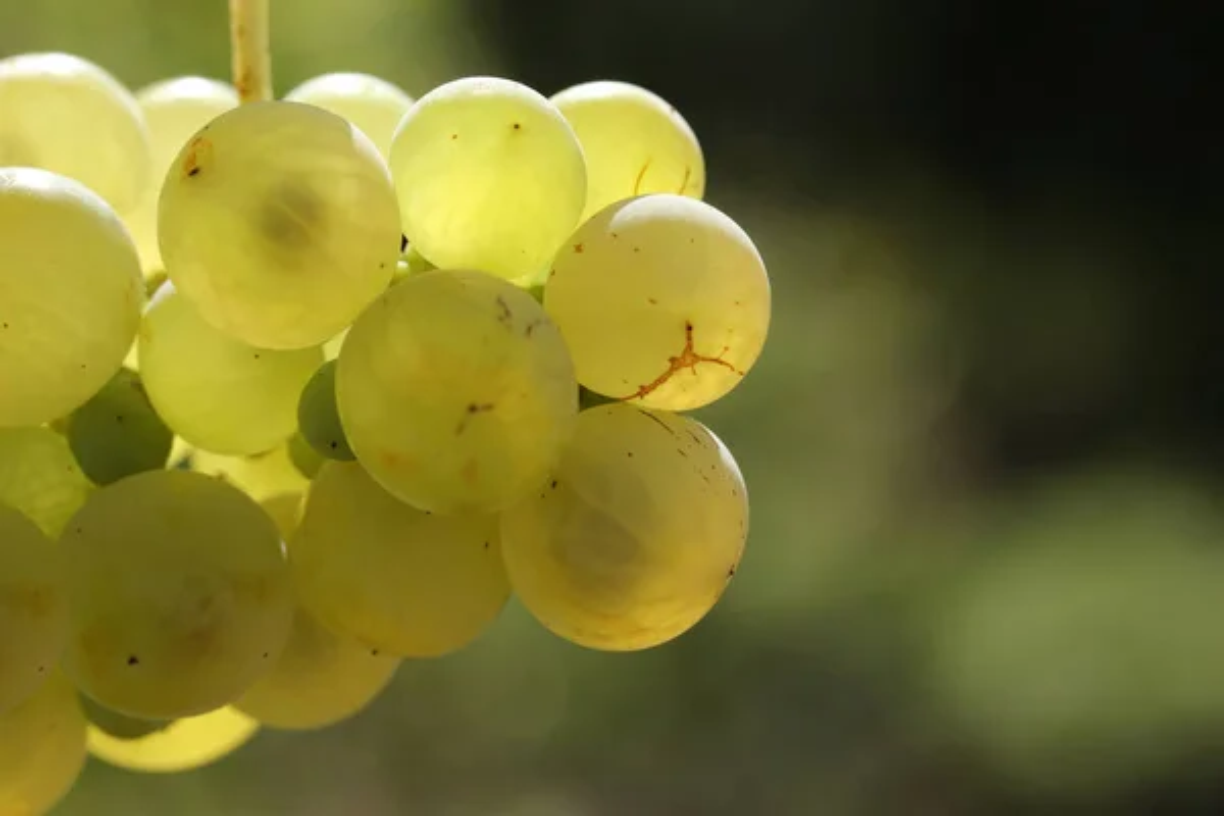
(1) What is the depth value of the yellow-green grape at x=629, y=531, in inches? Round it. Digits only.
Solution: 5
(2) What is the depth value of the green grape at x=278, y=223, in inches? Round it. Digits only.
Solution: 5
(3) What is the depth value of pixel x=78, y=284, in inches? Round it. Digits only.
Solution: 5
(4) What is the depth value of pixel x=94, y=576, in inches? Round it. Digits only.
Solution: 5
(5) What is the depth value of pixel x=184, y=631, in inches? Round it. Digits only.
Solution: 5
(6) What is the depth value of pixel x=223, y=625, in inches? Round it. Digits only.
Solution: 5
